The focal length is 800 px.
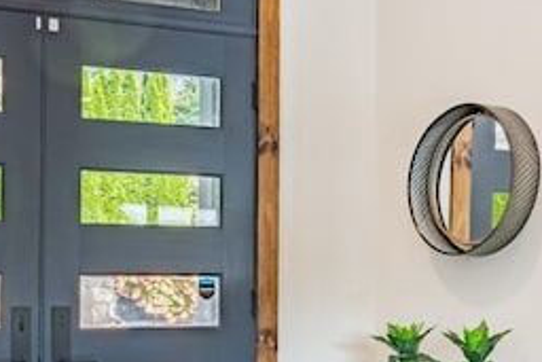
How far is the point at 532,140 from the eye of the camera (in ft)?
9.41

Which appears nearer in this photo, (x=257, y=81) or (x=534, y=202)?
(x=534, y=202)

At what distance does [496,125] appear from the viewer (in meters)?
3.01

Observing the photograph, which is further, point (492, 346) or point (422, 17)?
point (422, 17)

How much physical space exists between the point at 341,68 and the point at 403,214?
69cm

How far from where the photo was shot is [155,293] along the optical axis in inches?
122

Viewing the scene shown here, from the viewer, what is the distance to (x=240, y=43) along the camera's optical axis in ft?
11.0

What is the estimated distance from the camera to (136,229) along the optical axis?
121 inches

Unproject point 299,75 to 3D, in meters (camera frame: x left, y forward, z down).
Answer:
(-0.11, 3.48, -0.44)

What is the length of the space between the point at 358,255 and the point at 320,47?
2.95ft

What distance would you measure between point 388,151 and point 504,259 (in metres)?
0.78

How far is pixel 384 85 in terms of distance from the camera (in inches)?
142

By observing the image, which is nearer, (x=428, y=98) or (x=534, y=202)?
(x=534, y=202)

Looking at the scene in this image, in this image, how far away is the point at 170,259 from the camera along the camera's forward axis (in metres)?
3.12

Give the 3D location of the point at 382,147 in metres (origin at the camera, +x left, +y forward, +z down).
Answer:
(-0.46, 3.58, -0.14)

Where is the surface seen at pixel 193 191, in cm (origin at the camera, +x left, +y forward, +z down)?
(31, 322, 4)

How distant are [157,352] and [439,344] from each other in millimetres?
1103

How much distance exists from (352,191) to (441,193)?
1.59 ft

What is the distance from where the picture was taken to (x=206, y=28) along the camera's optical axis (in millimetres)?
3302

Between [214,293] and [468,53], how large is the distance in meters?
1.31

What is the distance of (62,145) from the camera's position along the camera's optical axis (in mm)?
2964
